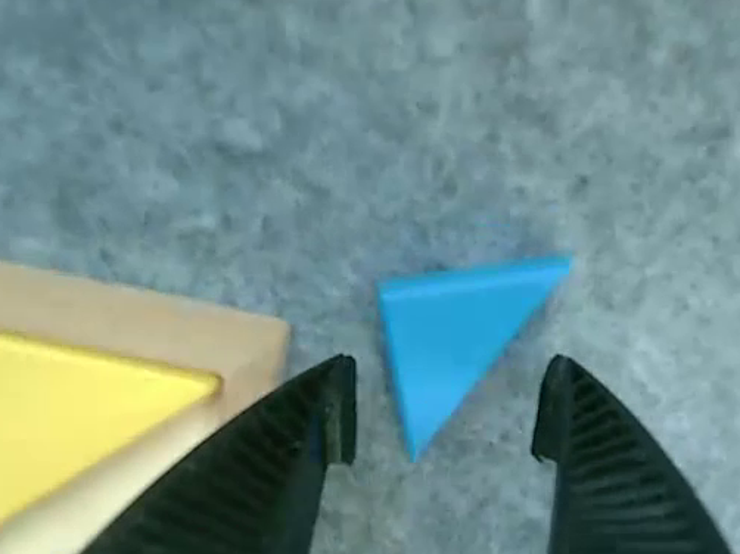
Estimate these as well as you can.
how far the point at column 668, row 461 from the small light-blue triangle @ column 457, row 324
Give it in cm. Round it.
about 4 centimeters

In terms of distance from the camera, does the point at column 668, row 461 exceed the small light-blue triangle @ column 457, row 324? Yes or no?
no

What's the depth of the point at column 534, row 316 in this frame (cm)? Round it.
about 13 centimeters

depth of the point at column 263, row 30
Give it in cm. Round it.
about 12 centimeters

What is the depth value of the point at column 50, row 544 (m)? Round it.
about 0.15 meters

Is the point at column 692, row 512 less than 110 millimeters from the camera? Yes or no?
yes

